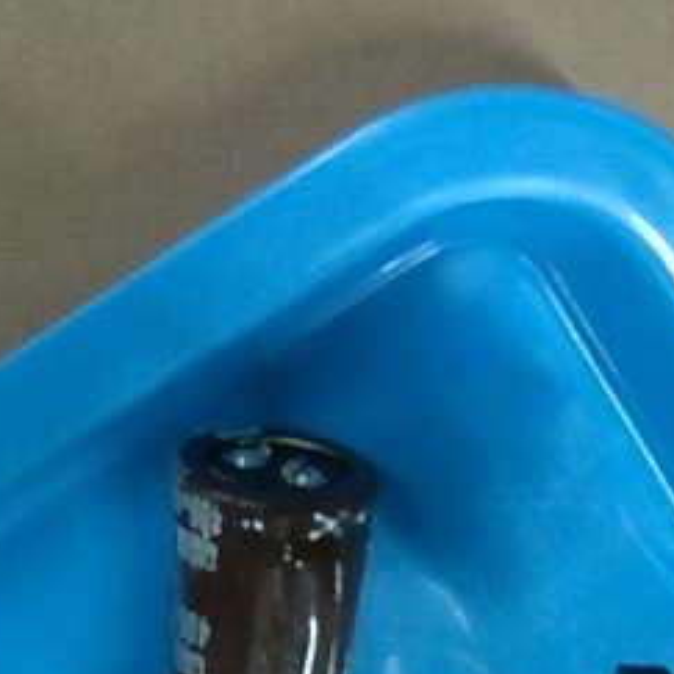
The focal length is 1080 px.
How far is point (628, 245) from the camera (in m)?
0.135
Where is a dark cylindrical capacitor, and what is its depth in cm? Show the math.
Pixel: (273, 500)
Edge pixels: (172, 651), (346, 669)
Span in the image = √((346 − 172)² + (669 − 651)²) = 175 px
True span ≈ 2.4 cm
Depth = focal length × true span ÷ span in the image = 1080 × 2.4 ÷ 175 = 14.8 cm
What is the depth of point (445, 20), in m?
0.158
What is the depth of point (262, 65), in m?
0.158
